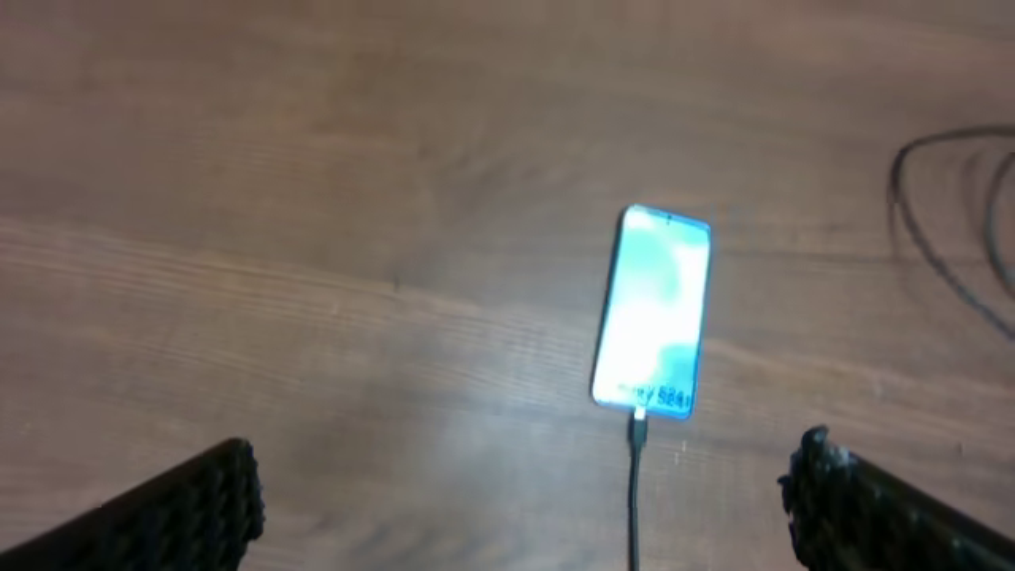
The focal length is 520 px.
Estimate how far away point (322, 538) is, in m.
0.333
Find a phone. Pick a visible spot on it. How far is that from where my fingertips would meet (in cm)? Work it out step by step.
Where the fingertips would meet: pixel (503, 468), depth ≈ 9.5 cm
Phone: pixel (657, 295), depth ≈ 39.6 cm
Forward = object depth - fingertip depth = 39.6 - 9.5 = 30.1 cm
Right of the fingertips ≈ 11.5 cm
Down from the fingertips ≈ -2.7 cm
Total distance = √(forward² + right² + down²) = √(30.1² + 11.5² + (-2.7)²) = 32.3 cm
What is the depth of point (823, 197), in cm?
45.0
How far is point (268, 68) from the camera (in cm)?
42.4
